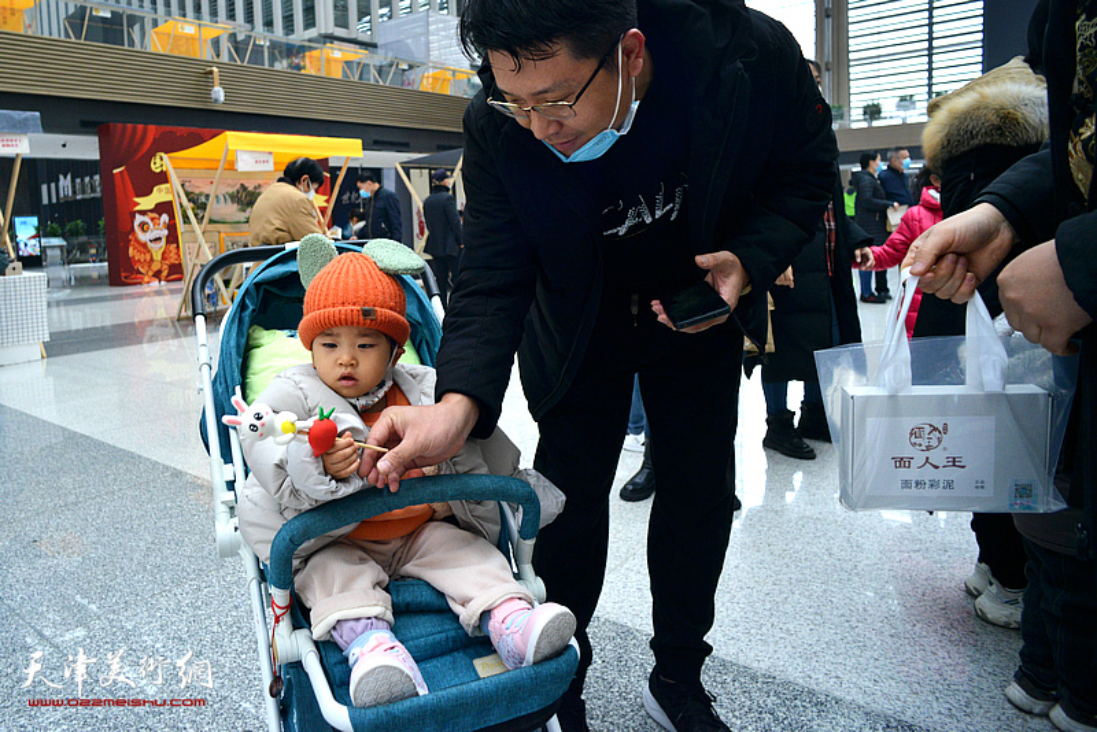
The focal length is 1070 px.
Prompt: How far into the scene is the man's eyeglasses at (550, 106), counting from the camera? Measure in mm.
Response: 1444 mm

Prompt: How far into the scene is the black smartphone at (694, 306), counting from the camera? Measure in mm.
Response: 1576 mm

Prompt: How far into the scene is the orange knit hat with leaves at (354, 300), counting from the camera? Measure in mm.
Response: 1678 mm

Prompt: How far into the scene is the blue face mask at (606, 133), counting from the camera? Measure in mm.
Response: 1506 mm

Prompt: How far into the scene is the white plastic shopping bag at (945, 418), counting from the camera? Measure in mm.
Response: 1589 mm

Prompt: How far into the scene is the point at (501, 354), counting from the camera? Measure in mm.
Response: 1605 mm

